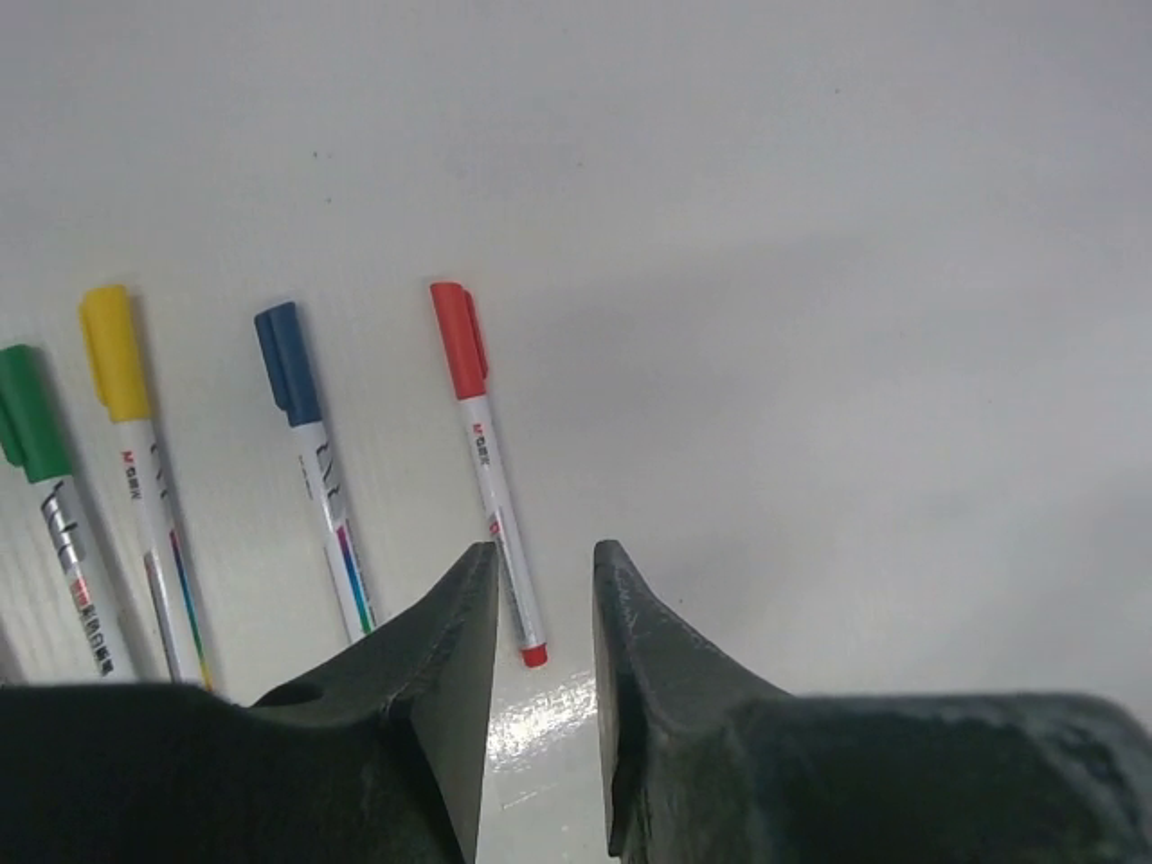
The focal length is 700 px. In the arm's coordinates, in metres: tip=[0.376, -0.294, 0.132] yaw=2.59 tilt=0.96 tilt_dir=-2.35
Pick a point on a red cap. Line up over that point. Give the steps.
Red cap: at (454, 305)
Going straight down, the gripper lands at: (463, 533)
Offset right in the image ≈ -0.006 m
Offset up in the image ≈ 0.081 m
Image right, in the arm's axes = (cos(yaw), sin(yaw)) = (cos(2.59), sin(2.59)) = (-0.852, 0.524)
Image up, in the arm's axes = (-sin(yaw), cos(yaw)) = (-0.524, -0.852)
Move = offset right × image right + offset up × image up = -0.006 × (-0.852, 0.524) + 0.081 × (-0.524, -0.852) = (-0.037, -0.072) m
Goal = tip + move = (0.376, -0.294) + (-0.037, -0.072) = (0.339, -0.366) m
Length of the move = √((-0.037)² + (-0.072)²) = 0.081 m
Lined up before moving (within 0.02 m)? 0.081 ≥ 0.02, so no
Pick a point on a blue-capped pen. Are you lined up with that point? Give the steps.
Blue-capped pen: at (278, 324)
Going straight down, the gripper lands at: (463, 533)
Offset right in the image ≈ -0.063 m
Offset up in the image ≈ 0.068 m
Image right, in the arm's axes = (cos(yaw), sin(yaw)) = (cos(2.59), sin(2.59)) = (-0.852, 0.524)
Image up, in the arm's axes = (-sin(yaw), cos(yaw)) = (-0.524, -0.852)
Move = offset right × image right + offset up × image up = -0.063 × (-0.852, 0.524) + 0.068 × (-0.524, -0.852) = (0.018, -0.091) m
Goal = tip + move = (0.376, -0.294) + (0.018, -0.091) = (0.394, -0.385) m
Length of the move = √(0.018² + (-0.091)²) = 0.093 m
Lined up (within 0.02 m)? 0.093 ≥ 0.02, so no
